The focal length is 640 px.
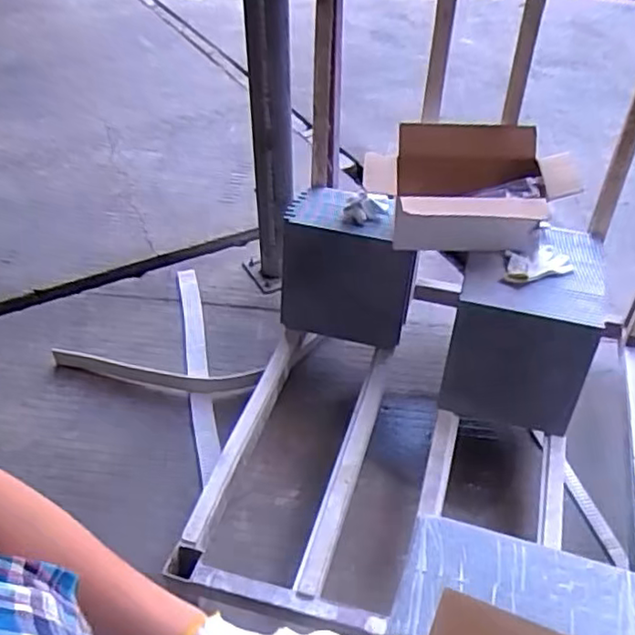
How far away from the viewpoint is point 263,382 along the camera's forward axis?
5.401ft

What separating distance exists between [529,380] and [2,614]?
4.354 ft

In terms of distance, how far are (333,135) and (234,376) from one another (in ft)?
2.292

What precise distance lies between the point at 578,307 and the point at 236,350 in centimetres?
101.9

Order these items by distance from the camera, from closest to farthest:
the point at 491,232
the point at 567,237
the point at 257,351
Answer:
the point at 491,232 → the point at 567,237 → the point at 257,351

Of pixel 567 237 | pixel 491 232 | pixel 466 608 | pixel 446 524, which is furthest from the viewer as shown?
pixel 567 237

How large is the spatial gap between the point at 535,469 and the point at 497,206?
2.172 ft

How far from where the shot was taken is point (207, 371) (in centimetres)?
188.7

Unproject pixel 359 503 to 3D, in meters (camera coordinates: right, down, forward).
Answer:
(0.100, 0.449, 1.520)

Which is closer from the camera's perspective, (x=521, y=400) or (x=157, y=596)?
(x=157, y=596)

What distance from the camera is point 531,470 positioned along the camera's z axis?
156.7 centimetres

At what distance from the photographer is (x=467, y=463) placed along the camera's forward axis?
1632 millimetres

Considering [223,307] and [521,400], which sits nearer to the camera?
[521,400]

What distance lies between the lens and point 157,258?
2358mm

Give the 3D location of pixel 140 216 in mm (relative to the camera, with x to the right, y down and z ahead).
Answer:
(-680, -384, 2546)

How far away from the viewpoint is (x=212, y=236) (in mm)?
2408

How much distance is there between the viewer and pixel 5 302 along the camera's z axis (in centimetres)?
220.6

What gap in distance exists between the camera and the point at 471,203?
141.7 centimetres

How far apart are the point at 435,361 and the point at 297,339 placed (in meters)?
0.431

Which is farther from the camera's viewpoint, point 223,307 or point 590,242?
point 223,307

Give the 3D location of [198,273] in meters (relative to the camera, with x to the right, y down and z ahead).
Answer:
(-0.401, -0.147, 2.216)

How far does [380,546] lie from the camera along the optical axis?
1471 mm

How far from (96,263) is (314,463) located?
1196 mm
